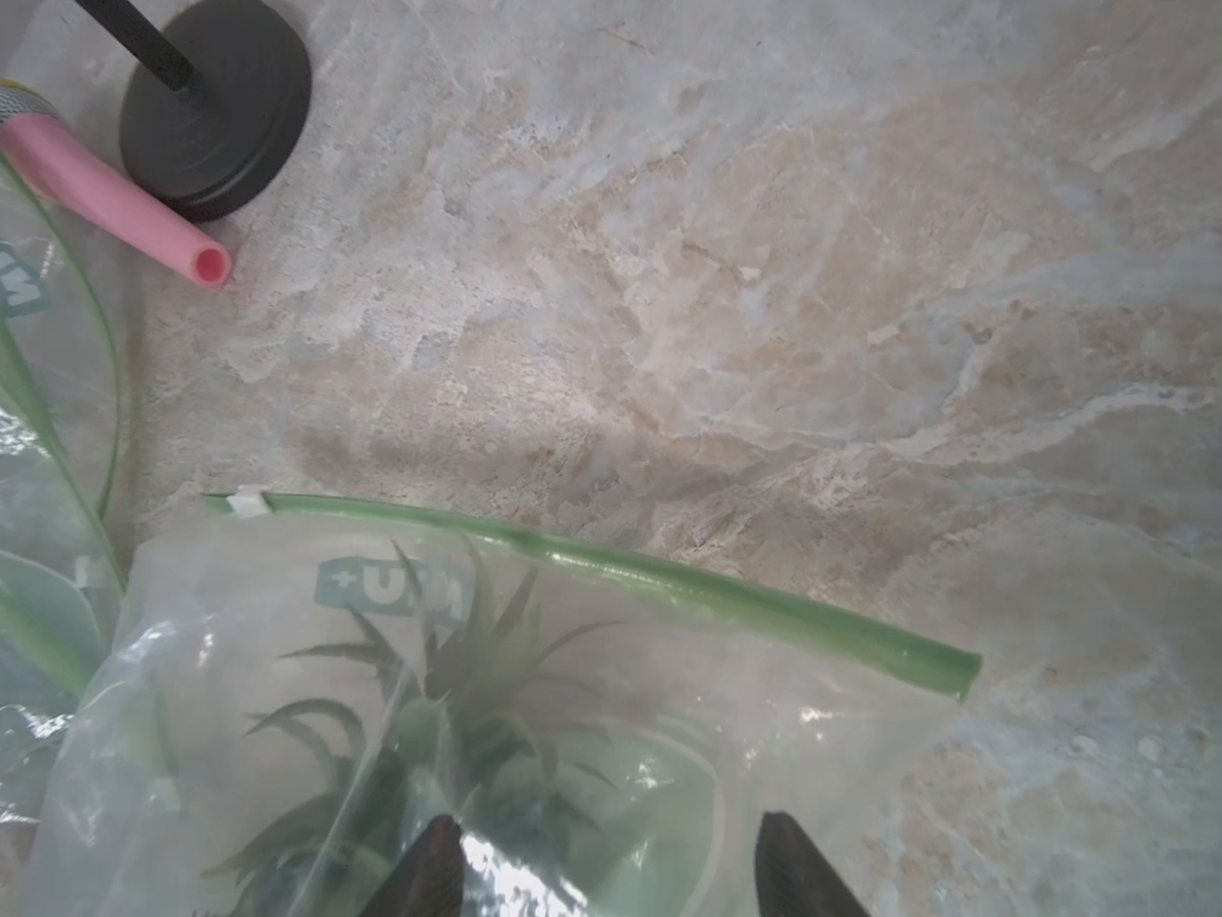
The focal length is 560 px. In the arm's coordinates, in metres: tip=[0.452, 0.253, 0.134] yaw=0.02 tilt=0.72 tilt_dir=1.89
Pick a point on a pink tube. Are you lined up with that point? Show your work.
Pink tube: at (68, 174)
Going straight down, the gripper lands at: (689, 743)
Gap right in the picture ~ -0.309 m
Gap up in the picture ~ 0.255 m
Picture right, in the arm's axes = (cos(yaw), sin(yaw)) = (cos(0.02), sin(0.02)) = (1.000, 0.020)
Picture up, in the arm's axes = (-sin(yaw), cos(yaw)) = (-0.020, 1.000)
Move = gap right * picture right + gap up * picture up = -0.309 * (1.000, 0.020) + 0.255 * (-0.020, 1.000) = (-0.314, 0.249) m
New position = tip + move = (0.452, 0.253) + (-0.314, 0.249) = (0.138, 0.502) m
Length of the move = sqrt((-0.314)**2 + 0.249**2) = 0.401 m
Lined up (within 0.02 m)? 0.401 >= 0.02, so no
